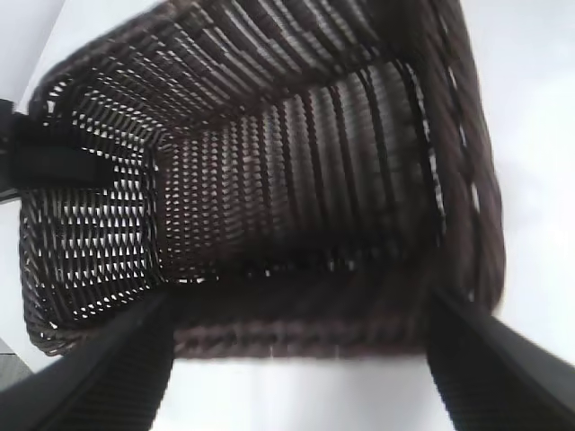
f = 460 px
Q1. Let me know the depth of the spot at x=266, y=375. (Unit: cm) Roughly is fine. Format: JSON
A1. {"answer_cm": 36}

